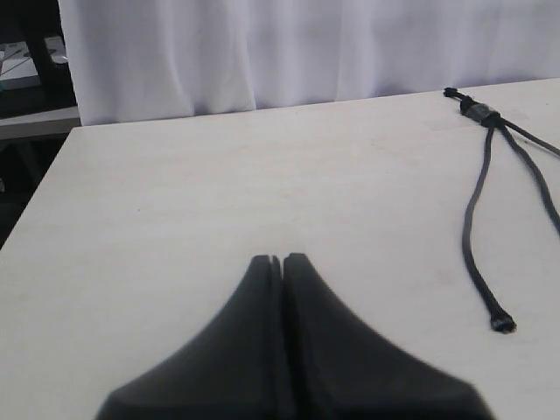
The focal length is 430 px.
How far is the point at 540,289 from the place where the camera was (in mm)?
350

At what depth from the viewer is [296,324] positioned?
0.274 feet

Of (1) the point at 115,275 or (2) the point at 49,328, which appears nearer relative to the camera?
(2) the point at 49,328

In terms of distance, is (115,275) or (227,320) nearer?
(227,320)

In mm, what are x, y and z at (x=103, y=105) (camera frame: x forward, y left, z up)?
(648, 261, 127)

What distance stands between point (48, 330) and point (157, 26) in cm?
41.5

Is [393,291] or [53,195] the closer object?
[393,291]

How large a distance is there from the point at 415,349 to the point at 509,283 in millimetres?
109

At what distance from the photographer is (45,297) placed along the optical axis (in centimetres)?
37.3

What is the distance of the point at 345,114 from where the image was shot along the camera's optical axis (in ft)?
2.130

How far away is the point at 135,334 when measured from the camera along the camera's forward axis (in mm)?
335

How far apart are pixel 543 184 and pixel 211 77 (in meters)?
0.452

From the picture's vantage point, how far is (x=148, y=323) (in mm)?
344

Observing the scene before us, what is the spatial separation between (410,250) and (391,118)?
286 millimetres

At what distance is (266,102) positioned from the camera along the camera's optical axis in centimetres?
68.2

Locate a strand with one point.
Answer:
(469, 220)

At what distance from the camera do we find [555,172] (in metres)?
0.487

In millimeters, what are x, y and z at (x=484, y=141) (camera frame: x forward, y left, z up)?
(557, -264, 63)
